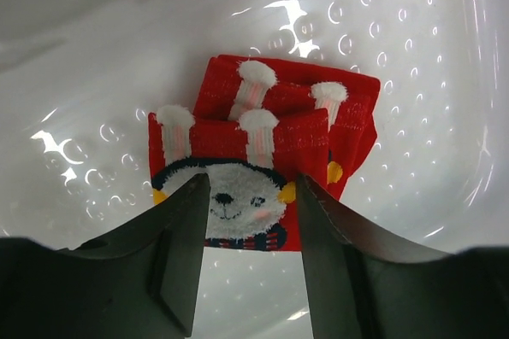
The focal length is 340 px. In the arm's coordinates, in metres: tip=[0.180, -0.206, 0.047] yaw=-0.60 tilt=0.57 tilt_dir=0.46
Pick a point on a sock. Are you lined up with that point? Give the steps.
Sock: at (254, 155)
Spot straight below the gripper: (250, 177)
Error right in the image ≈ 0.001 m
Error up in the image ≈ 0.011 m
Image right, in the arm's axes = (cos(yaw), sin(yaw)) = (cos(-0.60), sin(-0.60)) = (0.825, -0.565)
Image up, in the arm's axes = (-sin(yaw), cos(yaw)) = (0.565, 0.825)
Move = error right · image right + error up · image up = 0.001 · (0.825, -0.565) + 0.011 · (0.565, 0.825) = (0.007, 0.009) m
Goal = tip + move = (0.180, -0.206) + (0.007, 0.009) = (0.187, -0.197) m
Distance to move = √(0.007² + 0.009²) = 0.011 m
Lined up (within 0.02 m)? 0.011 < 0.02, so yes
